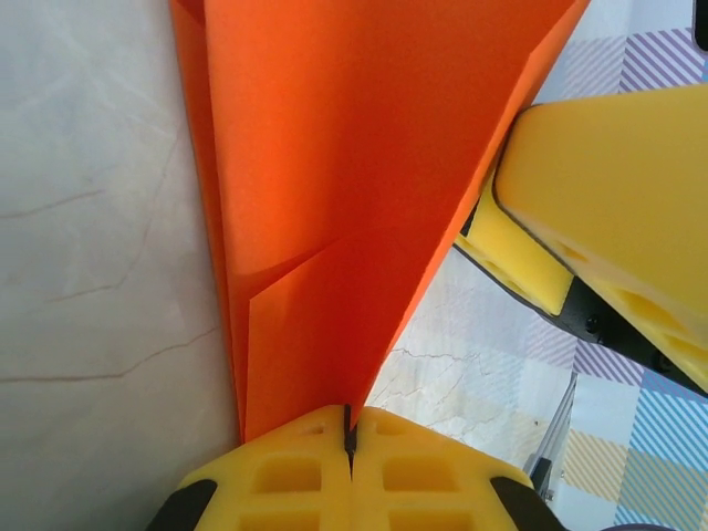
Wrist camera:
Is pixel column 608, row 76 or pixel column 163, row 501 the nearer one? pixel column 163, row 501
I wonder if the layers at column 354, row 166 is further away from the camera than pixel column 648, row 35. Reply YES or NO. NO
Find the distance between pixel column 214, row 376 and the camera. Give it in centimeters. 7.0
distance from camera to pixel column 481, row 297 in centimeters? 18.2
In three-dimensional space, how far apart are pixel column 608, row 76 and the layers at column 354, row 166 in centimeters? 45.0
Looking at this photo, what's the depth of pixel column 474, row 437 in centimeters? 20.7
Depth of pixel column 251, row 331 from the viewer in centimeters? 7.0
Distance of pixel column 474, row 437 relative to pixel column 648, row 35 in centimeters? 56.8
